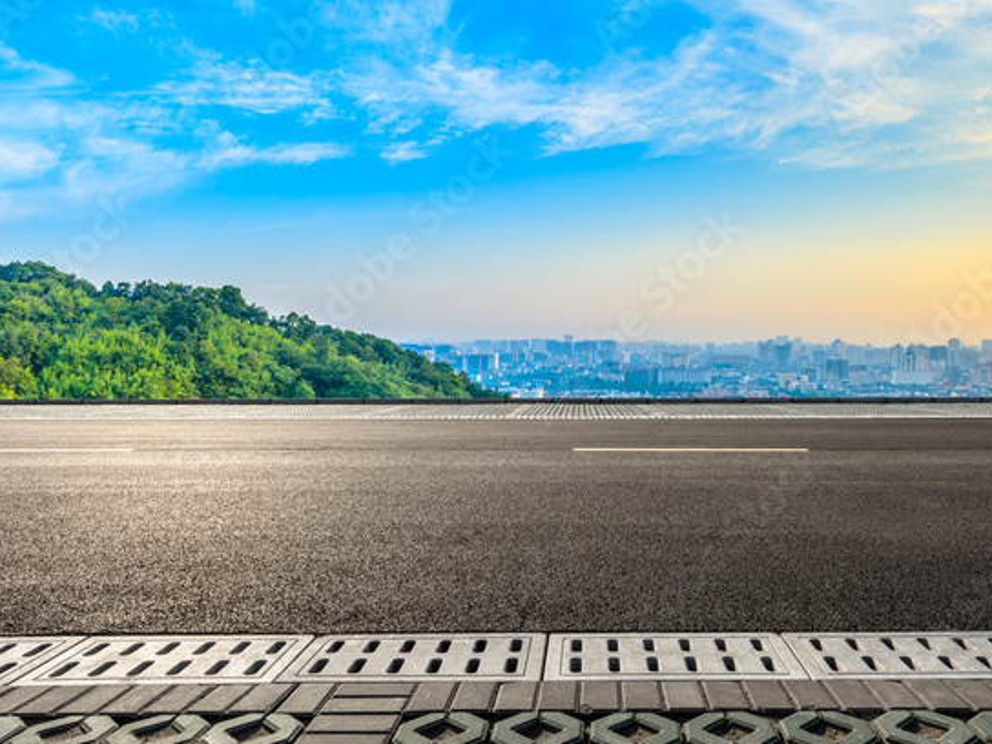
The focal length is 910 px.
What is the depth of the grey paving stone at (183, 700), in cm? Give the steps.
Opposite edges: (144, 711), (214, 686)
Physical size: about 23.5 cm
Size in pixels = sqrt((214 - 144)^2 + (711 - 686)^2) = 74 px
Distance from the camera = focal length * physical size / size in pixels = 910 * 23.5 / 74 = 289.0 cm
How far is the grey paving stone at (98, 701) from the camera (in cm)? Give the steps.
Opposite edges: (57, 712), (130, 686)
Physical size: about 24.4 cm
Size in pixels = sqrt((130 - 57)^2 + (712 - 686)^2) = 77 px
Distance from the camera = focal length * physical size / size in pixels = 910 * 24.4 / 77 = 288.4 cm
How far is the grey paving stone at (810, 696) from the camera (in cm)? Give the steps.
Opposite edges: (783, 683), (838, 707)
Physical size: about 18.9 cm
Size in pixels = sqrt((838 - 783)^2 + (707 - 683)^2) = 60 px
Distance from the camera = focal length * physical size / size in pixels = 910 * 18.9 / 60 = 286.6 cm
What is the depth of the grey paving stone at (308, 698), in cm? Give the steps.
Opposite edges: (276, 710), (334, 685)
Physical size: about 19.8 cm
Size in pixels = sqrt((334 - 276)^2 + (710 - 685)^2) = 63 px
Distance from the camera = focal length * physical size / size in pixels = 910 * 19.8 / 63 = 286.0 cm
